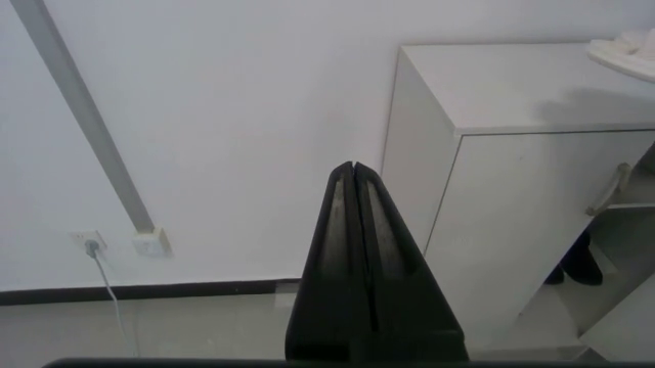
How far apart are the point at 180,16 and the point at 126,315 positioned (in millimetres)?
784

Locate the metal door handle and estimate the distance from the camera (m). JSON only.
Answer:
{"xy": [612, 189], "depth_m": 0.400}

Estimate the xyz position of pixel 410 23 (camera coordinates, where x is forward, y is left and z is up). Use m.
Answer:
(0.508, -0.130, 0.255)

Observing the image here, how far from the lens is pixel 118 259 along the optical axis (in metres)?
0.793

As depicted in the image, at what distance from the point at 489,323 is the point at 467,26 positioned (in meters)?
0.562

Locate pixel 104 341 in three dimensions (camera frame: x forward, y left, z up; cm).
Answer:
(83.2, 56.3, -39.2)

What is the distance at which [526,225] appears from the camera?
440 mm

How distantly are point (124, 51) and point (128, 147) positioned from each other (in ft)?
0.586

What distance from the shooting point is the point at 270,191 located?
2.278 ft

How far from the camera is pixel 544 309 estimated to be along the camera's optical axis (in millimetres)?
804

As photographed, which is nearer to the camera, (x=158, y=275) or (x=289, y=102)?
(x=289, y=102)

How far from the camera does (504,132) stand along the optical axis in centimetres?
33.1

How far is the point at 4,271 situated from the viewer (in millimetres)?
788

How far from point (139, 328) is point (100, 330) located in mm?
96

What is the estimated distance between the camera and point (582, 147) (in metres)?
0.356

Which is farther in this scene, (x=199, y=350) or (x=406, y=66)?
(x=199, y=350)

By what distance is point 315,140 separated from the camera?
625 millimetres

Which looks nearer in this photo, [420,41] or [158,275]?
[420,41]
